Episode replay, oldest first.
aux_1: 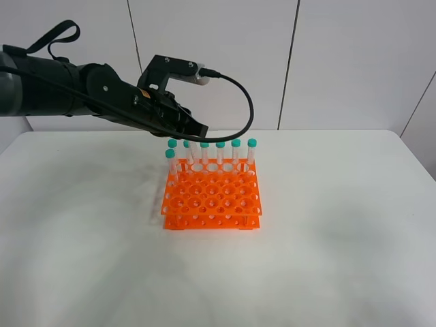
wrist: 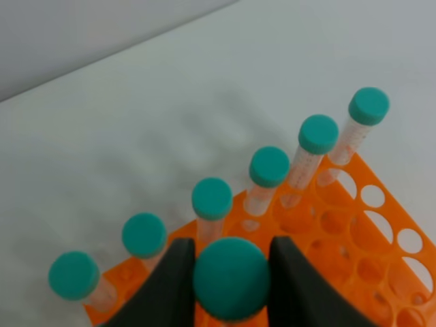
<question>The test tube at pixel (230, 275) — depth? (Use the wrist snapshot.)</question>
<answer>0.108 metres.</answer>
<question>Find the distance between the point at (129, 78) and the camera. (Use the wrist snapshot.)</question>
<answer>0.365 metres.</answer>
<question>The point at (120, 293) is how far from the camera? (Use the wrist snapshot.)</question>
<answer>0.228 metres.</answer>
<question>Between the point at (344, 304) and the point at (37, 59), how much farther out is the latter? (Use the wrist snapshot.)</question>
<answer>0.271 metres.</answer>
